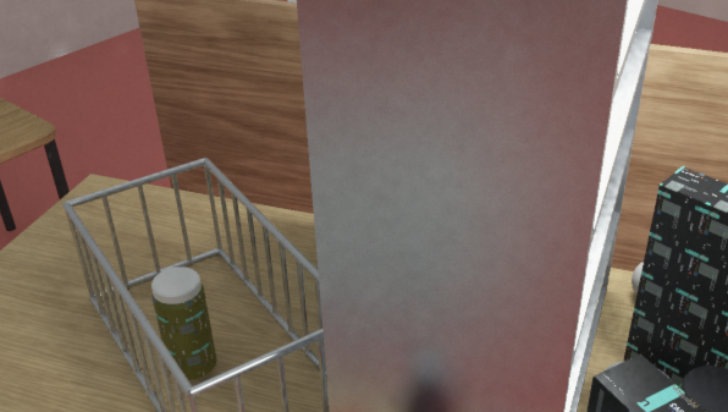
the spot at pixel [441, 77] range from camera ... 60.1 centimeters.
measured depth of the spot at pixel [185, 132] ... 173.4 centimeters.
est. distance the spot at pixel [303, 170] to the spot at pixel [645, 341] ... 83.3 centimeters.
the spot at pixel [645, 341] behind the spot at pixel [503, 375] (depth) ... 31.0 centimeters.
distance from camera to the spot at pixel [60, 379] ... 111.3 centimeters.
